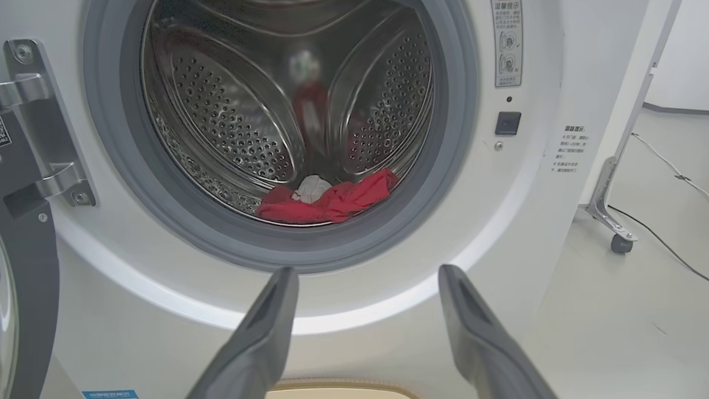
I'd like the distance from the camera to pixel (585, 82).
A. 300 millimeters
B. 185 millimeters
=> A. 300 millimeters
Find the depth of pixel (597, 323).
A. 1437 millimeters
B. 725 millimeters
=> B. 725 millimeters
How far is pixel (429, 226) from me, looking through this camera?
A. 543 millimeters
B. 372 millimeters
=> B. 372 millimeters
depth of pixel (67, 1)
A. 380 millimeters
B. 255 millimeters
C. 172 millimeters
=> B. 255 millimeters
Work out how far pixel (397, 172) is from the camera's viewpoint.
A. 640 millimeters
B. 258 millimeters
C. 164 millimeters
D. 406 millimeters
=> D. 406 millimeters
